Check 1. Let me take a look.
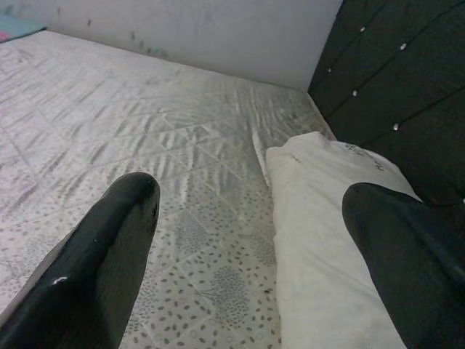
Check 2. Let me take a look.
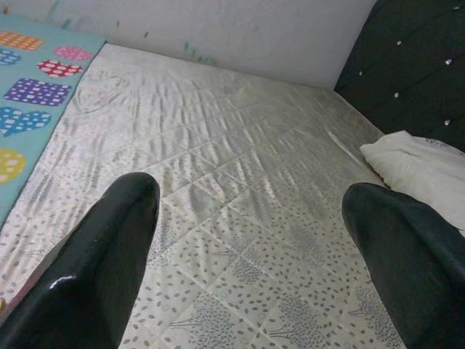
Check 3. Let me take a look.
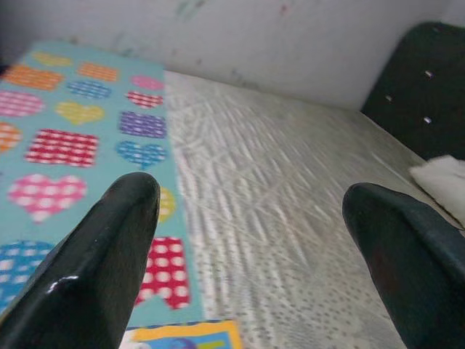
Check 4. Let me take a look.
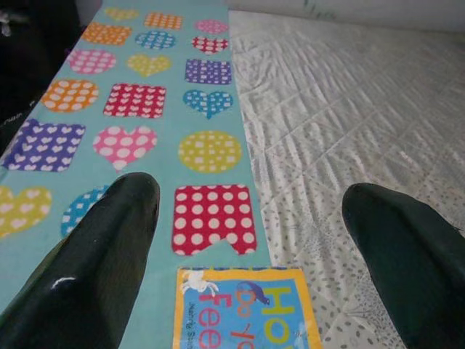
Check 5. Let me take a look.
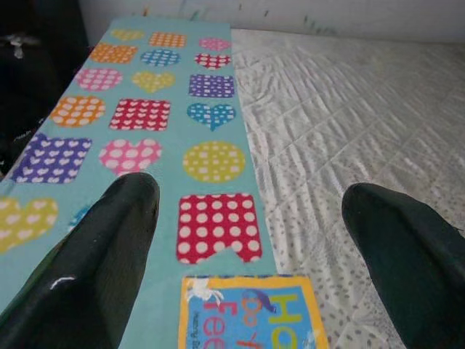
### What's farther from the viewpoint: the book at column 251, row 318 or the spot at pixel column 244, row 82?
spot at pixel column 244, row 82

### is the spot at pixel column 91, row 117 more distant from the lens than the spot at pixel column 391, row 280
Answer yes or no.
Yes.

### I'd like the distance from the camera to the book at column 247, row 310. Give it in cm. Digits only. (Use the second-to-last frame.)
38.6

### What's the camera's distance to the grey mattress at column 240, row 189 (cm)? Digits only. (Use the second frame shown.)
69.8

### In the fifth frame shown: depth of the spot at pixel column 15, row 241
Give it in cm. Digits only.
43.4

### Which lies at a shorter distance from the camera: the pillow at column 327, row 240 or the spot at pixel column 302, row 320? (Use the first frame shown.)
spot at pixel column 302, row 320

